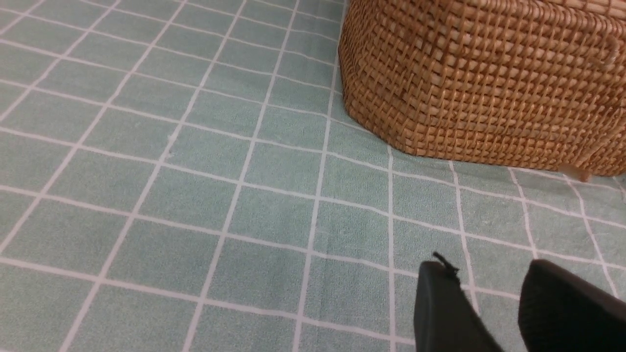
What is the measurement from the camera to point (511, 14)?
24.8 cm

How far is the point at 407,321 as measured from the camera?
0.226 metres

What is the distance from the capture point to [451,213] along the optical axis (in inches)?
11.28

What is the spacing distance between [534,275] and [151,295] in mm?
166

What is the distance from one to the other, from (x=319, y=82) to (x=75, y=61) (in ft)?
0.580

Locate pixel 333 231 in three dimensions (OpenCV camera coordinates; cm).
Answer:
(1.0, 2.9, 25.6)

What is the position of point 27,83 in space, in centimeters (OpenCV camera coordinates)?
(-18.6, -6.3, 28.5)

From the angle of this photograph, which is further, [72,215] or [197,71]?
[197,71]

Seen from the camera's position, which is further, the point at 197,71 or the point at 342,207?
the point at 197,71

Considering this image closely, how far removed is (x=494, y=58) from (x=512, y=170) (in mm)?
100

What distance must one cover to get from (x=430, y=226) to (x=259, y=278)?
0.113 metres

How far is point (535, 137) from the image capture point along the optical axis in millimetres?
312

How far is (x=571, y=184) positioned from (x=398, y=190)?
144mm

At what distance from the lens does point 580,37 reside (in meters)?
0.258

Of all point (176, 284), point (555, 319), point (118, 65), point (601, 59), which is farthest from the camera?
point (118, 65)

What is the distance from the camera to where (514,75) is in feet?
0.901

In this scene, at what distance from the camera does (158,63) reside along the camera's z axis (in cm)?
32.9

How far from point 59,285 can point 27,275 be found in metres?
0.015

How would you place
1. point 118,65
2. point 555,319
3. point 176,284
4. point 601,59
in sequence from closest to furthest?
point 555,319
point 176,284
point 601,59
point 118,65

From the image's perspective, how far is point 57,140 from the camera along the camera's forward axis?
0.260 meters

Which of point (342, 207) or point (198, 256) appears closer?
point (198, 256)

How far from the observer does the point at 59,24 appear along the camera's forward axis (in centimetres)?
33.4

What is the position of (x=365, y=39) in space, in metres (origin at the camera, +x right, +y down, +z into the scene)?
(0.035, -0.099, 0.309)
